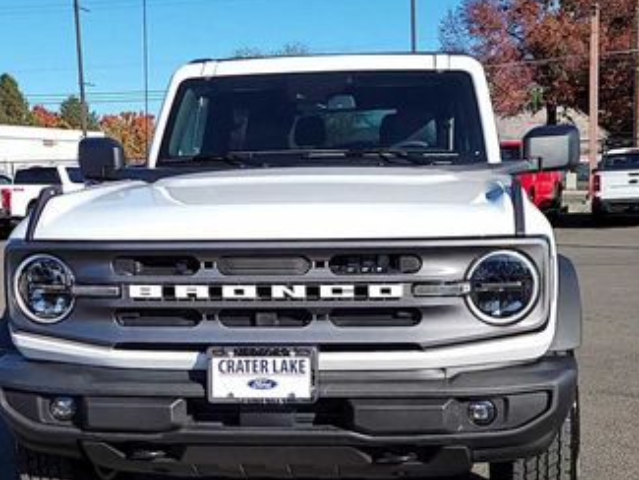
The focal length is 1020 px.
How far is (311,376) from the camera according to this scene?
321 centimetres

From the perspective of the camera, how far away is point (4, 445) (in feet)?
17.9

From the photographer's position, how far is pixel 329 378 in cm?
323

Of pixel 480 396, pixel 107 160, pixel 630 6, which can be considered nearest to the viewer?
pixel 480 396

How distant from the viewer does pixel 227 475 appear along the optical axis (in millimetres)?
3421

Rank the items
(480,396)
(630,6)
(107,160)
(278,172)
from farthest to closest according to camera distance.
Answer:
(630,6), (107,160), (278,172), (480,396)

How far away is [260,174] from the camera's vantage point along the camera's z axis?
4304mm

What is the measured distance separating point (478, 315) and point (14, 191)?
22667 mm

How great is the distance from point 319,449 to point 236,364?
14.9 inches

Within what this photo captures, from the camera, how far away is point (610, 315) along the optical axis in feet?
30.9

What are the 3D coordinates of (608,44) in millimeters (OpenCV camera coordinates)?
(13124, -8854, 46629)

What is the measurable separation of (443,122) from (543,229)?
63.4 inches

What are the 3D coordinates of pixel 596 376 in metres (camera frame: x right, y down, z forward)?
(1.87, 0.92, 6.80)

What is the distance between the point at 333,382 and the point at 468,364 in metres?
0.44

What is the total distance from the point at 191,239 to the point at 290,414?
2.17 feet

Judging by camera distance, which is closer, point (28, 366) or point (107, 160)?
point (28, 366)

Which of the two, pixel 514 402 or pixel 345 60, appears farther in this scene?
pixel 345 60

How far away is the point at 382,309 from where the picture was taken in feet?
10.8

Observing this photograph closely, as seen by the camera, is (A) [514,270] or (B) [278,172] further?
(B) [278,172]

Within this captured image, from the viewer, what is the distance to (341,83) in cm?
515

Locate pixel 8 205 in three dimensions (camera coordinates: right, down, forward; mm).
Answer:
(-7332, -798, 24368)

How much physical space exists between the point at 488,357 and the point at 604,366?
4143mm

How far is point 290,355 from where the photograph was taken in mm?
3228
